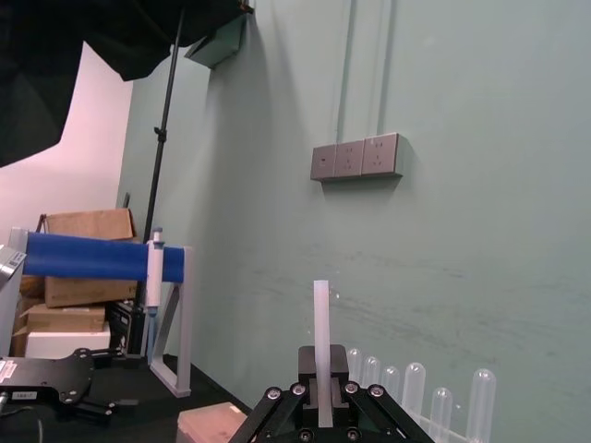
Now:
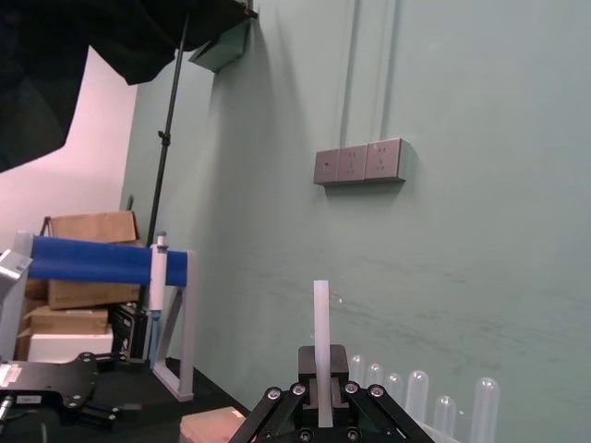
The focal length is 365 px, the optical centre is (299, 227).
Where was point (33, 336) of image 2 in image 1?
[30, 334]
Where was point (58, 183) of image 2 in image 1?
[54, 180]
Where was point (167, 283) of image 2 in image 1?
[164, 279]
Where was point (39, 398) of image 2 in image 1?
[34, 394]
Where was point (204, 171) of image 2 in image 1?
[201, 167]
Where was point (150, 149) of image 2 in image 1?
[146, 145]
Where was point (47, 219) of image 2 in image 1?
[43, 216]
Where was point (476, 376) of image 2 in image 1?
[472, 367]
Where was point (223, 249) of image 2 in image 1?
[221, 246]
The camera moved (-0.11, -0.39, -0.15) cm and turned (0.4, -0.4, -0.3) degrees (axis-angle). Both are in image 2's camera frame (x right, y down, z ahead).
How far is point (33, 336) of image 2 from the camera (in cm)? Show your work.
Match in image 1: (30, 334)
Lens distortion: small
Without the rotation = (30, 334) rotated by (-0.4, 0.4, 0.3) degrees = (33, 335)
Disparity in y = 335 - 336 = -1 px, too small to triangulate
Depth ~ 148.0 cm
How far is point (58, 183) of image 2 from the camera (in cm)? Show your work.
Match in image 1: (54, 180)
Lens distortion: small
Without the rotation = (54, 180) rotated by (-0.4, 0.4, 0.3) degrees = (58, 182)
Disparity in y = 182 - 183 = -1 px, too small to triangulate
Depth ~ 226.7 cm
